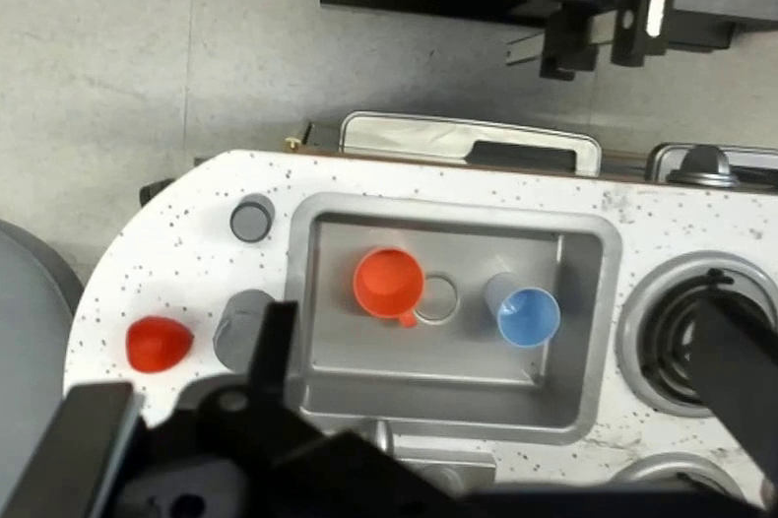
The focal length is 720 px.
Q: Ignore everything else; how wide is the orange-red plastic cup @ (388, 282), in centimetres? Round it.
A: approximately 6 centimetres
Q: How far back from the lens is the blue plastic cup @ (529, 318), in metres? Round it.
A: approximately 0.55 metres
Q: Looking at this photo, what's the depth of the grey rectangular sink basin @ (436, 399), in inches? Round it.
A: approximately 23 inches
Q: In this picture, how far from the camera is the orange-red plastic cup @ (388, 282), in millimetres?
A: approximately 570 millimetres
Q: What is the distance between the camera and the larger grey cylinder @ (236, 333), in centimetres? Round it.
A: approximately 49 centimetres
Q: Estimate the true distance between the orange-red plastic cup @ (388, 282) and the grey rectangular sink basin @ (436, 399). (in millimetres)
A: approximately 108 millimetres
